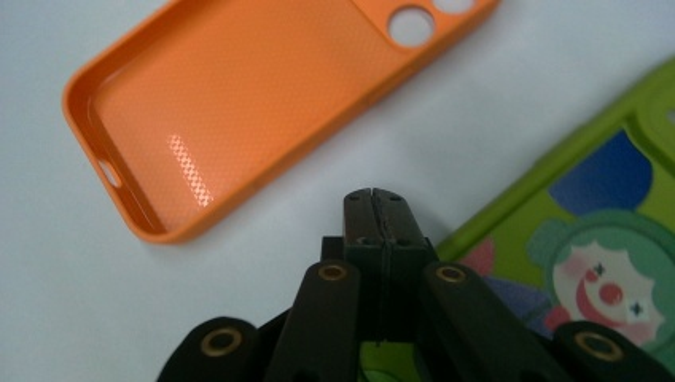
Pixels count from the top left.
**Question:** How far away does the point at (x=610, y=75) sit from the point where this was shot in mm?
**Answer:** 111 millimetres

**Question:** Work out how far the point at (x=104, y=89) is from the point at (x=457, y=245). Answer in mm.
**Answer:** 139 millimetres

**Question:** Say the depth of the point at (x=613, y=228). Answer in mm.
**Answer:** 102 millimetres

